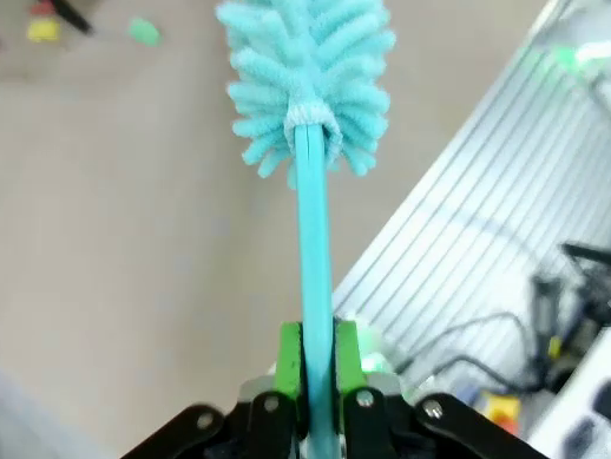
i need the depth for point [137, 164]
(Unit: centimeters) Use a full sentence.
In this image, the depth of point [137, 164] is roughly 42.3 centimeters.
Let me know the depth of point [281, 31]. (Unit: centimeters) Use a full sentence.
Measured from the camera, point [281, 31] is 13.2 centimeters away.
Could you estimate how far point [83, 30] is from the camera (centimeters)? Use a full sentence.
Relative to the camera, point [83, 30] sits at a depth of 38.3 centimeters.
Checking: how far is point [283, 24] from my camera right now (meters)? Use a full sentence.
The range from the camera to point [283, 24] is 0.134 meters.
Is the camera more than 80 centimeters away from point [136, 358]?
No
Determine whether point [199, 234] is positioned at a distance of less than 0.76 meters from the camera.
Yes
